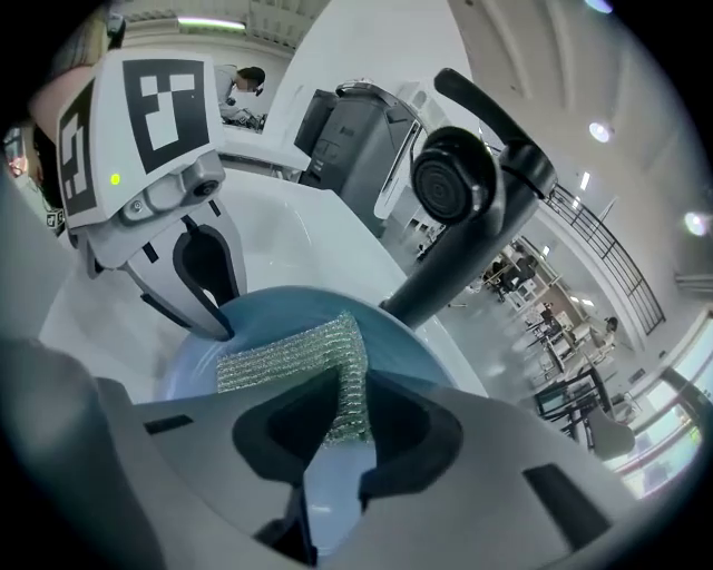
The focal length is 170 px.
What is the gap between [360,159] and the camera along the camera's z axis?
0.864 metres

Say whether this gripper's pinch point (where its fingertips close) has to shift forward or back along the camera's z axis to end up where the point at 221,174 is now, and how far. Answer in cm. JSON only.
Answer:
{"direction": "back", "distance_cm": 2.5}

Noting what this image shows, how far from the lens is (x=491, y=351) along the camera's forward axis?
1.300m

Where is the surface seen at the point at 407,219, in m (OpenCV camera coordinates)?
(0.881, -1.091, 2.527)

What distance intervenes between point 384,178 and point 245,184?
1.048 m

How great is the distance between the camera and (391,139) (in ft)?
2.673

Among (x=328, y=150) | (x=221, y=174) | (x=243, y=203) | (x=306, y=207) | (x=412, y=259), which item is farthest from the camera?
(x=412, y=259)

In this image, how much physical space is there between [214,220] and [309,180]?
1.235 meters

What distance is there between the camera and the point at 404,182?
1186mm

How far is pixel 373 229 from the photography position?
1384 millimetres

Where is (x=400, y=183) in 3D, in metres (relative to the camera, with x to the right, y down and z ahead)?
(0.370, -0.808, 1.148)

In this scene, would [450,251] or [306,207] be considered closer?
[450,251]

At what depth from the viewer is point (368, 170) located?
937 mm

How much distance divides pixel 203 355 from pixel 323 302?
0.115m

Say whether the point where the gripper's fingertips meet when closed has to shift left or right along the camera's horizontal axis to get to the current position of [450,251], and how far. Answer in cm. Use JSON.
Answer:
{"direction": "right", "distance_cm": 7.6}

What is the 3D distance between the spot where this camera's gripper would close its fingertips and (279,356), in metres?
0.045

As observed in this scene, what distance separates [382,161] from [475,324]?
5.515ft

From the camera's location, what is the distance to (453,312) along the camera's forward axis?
1388 millimetres

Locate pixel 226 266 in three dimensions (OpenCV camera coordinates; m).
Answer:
(-0.111, -0.018, 0.127)

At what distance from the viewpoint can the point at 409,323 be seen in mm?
145

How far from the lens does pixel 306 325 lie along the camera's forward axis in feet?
0.371

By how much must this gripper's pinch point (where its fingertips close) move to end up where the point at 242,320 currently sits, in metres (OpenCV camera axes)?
(-0.085, -0.026, 0.017)

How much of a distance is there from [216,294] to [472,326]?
1.857 meters

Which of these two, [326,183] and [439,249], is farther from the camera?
[326,183]

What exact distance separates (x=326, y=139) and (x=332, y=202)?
3.295ft

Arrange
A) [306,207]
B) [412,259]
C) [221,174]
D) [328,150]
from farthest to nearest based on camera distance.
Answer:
1. [412,259]
2. [328,150]
3. [306,207]
4. [221,174]

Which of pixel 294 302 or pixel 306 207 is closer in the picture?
pixel 294 302
